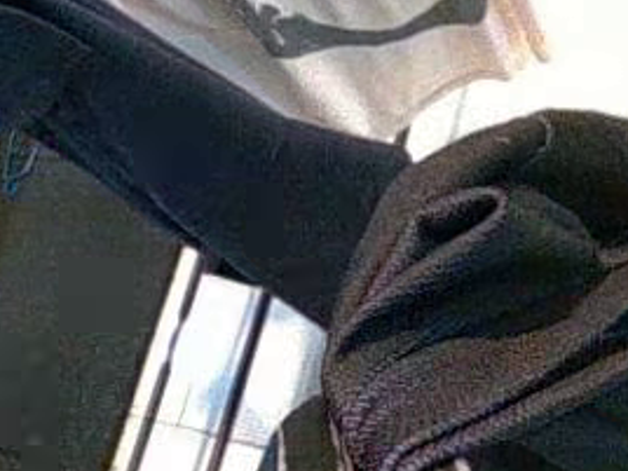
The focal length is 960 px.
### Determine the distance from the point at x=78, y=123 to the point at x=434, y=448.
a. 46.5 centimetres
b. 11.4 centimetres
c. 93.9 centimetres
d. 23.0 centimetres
a

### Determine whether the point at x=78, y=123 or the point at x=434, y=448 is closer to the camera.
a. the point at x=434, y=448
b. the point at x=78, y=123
a

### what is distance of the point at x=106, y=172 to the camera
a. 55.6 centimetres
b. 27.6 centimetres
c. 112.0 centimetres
a

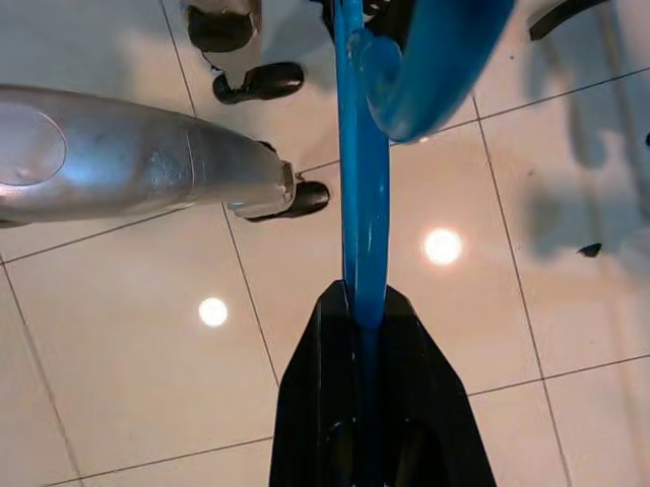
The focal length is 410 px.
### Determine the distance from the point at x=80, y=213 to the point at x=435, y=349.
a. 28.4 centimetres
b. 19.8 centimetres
a

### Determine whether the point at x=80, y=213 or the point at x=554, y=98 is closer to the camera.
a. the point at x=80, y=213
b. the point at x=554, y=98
a

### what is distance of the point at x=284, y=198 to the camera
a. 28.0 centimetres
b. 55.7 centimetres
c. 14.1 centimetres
b

